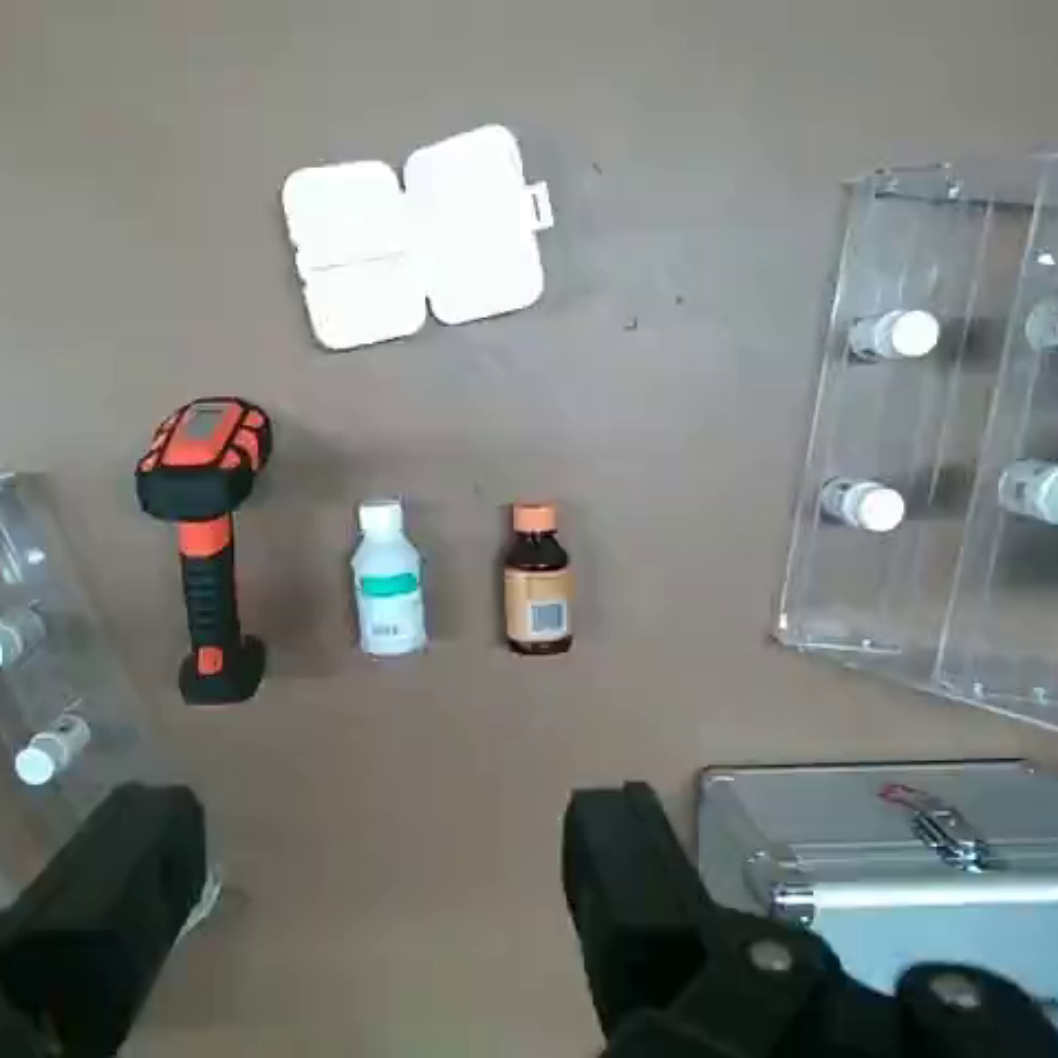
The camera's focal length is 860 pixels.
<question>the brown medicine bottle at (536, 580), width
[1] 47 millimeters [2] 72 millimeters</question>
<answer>1</answer>
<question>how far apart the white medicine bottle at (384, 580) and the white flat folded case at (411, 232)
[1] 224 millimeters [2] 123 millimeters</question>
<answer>1</answer>
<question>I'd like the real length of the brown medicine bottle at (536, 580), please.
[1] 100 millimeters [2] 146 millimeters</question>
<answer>1</answer>
